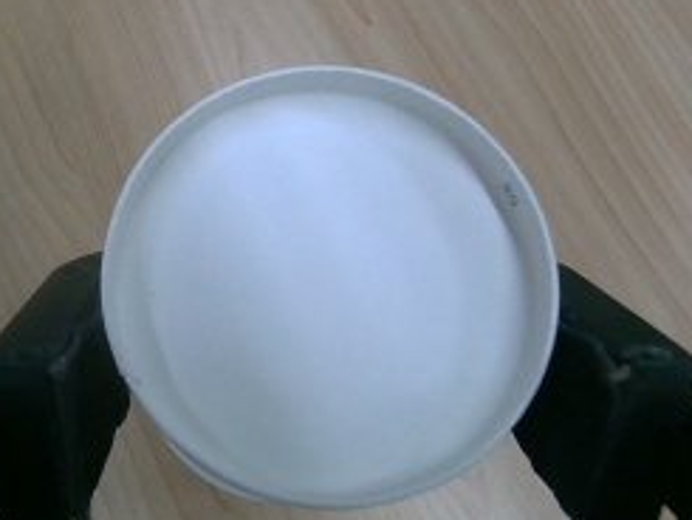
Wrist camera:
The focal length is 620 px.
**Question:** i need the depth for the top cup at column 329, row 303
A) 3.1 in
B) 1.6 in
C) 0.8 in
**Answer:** A

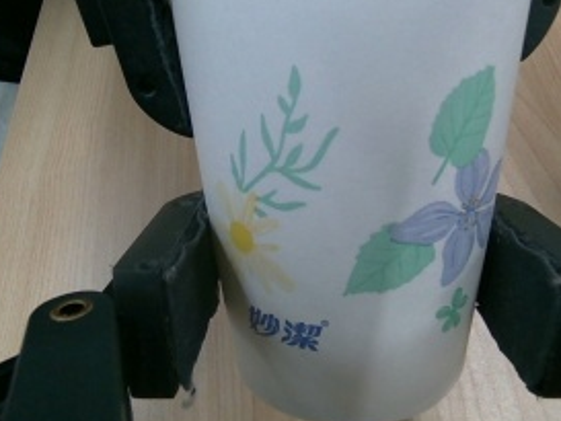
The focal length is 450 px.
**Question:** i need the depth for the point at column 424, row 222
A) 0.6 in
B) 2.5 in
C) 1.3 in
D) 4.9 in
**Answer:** B

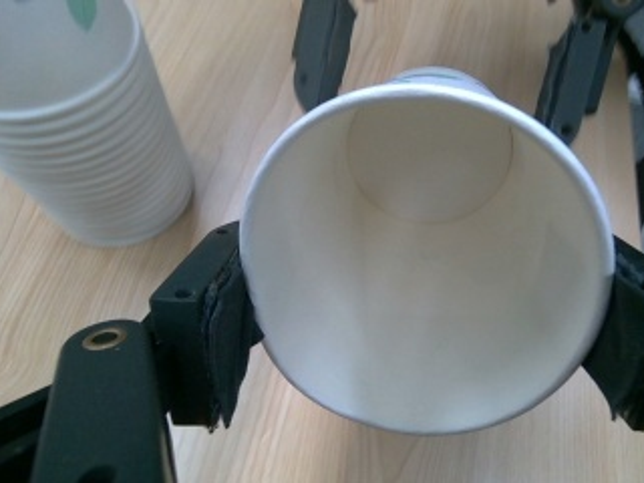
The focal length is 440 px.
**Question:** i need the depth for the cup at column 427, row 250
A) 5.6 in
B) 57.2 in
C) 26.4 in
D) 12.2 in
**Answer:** A

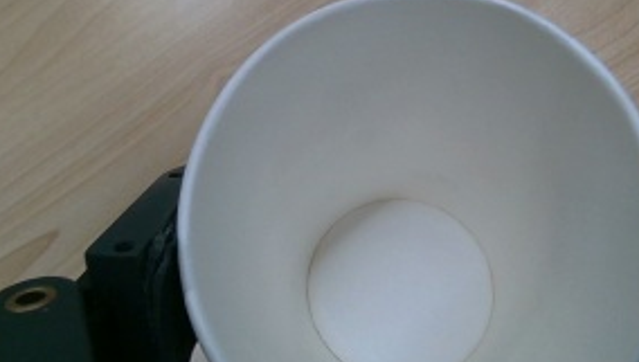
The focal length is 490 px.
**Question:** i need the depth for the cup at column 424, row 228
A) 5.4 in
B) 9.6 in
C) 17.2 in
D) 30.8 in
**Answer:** A

